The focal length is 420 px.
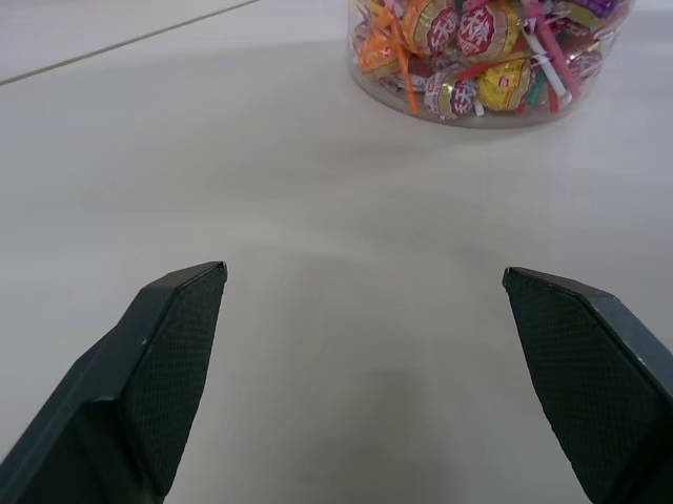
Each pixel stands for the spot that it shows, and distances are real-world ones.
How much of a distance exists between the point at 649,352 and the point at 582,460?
0.92 inches

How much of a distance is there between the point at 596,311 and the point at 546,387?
0.022 meters

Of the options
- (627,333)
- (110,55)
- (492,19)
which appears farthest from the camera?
(110,55)

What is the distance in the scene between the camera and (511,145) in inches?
7.81

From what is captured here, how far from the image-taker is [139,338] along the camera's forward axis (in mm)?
63

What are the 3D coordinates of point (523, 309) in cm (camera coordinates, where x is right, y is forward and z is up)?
(4.3, 9.5, -1.3)

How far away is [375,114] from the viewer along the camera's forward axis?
0.214m

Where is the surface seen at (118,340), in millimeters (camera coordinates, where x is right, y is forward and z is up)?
(-33, 63, -13)

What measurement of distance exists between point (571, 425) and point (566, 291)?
0.024 metres

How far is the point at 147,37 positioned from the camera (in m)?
0.280

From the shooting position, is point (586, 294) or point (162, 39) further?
point (162, 39)

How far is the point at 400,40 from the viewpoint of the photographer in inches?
7.27

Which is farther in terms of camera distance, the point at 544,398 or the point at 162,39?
the point at 162,39

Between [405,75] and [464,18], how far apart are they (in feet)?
0.123

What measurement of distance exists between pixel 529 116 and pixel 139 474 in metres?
0.206

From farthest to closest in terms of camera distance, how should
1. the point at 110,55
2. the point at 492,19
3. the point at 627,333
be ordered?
the point at 110,55 → the point at 492,19 → the point at 627,333

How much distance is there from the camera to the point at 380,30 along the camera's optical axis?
0.620 feet

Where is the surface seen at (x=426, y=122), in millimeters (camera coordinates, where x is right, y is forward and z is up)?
(46, 210, 67)

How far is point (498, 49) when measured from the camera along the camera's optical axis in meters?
0.170

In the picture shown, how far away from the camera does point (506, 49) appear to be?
17.0 centimetres

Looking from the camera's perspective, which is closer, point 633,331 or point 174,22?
point 633,331

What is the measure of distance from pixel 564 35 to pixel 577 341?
148 mm

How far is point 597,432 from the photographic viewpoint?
67mm
